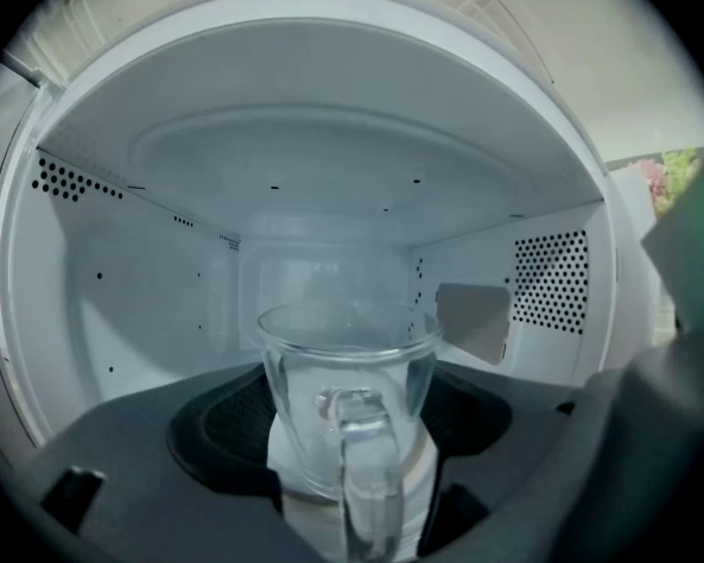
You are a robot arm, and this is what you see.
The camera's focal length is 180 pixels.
am i right that point column 450, row 353 is further from camera than point column 240, row 295
(A) Yes
(B) No
Answer: B
I need to know: is point column 303, row 263 nearer the camera than point column 441, row 253 is?
(A) No
(B) Yes
Answer: A
What's the distance between point column 450, row 353 and point column 417, row 273?
(A) 14 cm
(B) 7 cm
Answer: A
What distance separates point column 441, row 308 from point column 441, row 253?
(A) 5 cm
(B) 7 cm
Answer: B
Which one is less deep in the scene, point column 417, row 273 or point column 441, row 308?
(A) point column 441, row 308
(B) point column 417, row 273
Answer: A
Tell me how far into the scene point column 248, row 303 sits, measured from the camera.
(A) 46 cm
(B) 81 cm
(C) 26 cm
Answer: C
